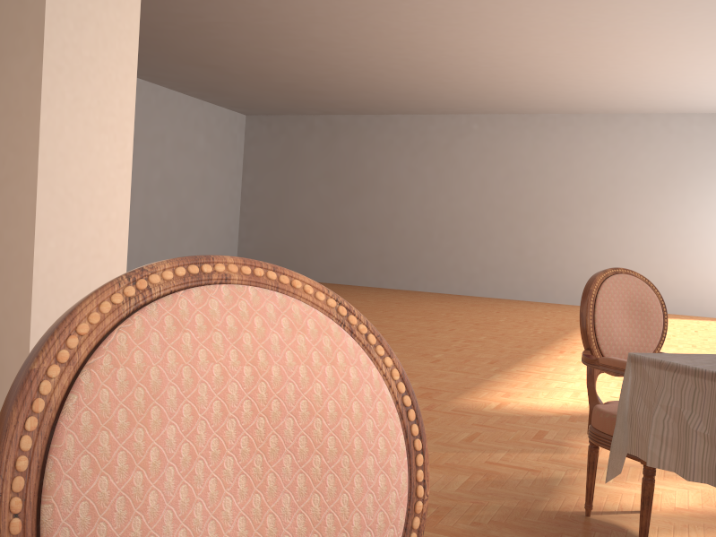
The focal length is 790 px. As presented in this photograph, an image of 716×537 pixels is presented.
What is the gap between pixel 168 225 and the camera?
17222 millimetres

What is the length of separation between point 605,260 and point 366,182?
5.63 metres

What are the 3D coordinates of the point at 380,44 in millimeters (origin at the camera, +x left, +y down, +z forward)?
(-335, -3387, 12134)

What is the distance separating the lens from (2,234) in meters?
3.61

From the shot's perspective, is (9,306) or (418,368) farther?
(418,368)

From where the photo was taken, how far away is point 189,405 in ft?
2.00

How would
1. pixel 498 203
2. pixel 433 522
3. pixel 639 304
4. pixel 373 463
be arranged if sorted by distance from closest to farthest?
pixel 373 463 < pixel 433 522 < pixel 639 304 < pixel 498 203

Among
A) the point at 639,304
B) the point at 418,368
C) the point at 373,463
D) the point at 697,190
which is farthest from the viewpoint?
the point at 697,190

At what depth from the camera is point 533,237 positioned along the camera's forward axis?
1722 cm

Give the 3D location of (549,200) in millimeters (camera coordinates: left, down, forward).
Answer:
(-4070, -1444, 17104)

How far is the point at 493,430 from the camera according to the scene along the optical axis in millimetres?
4304

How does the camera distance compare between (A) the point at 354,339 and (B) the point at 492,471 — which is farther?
(B) the point at 492,471

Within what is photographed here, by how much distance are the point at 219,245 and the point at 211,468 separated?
18.8 m

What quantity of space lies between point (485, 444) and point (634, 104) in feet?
43.0

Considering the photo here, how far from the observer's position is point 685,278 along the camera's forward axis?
16.1m

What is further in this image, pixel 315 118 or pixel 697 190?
pixel 315 118

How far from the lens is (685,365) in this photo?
7.37 feet

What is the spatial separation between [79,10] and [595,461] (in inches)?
118

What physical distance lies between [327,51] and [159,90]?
17.4 ft

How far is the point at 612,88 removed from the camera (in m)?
14.2

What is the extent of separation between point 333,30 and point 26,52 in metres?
8.41

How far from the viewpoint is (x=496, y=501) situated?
3.07 metres

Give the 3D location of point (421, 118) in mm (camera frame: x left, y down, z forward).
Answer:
(-1435, -3387, 18162)
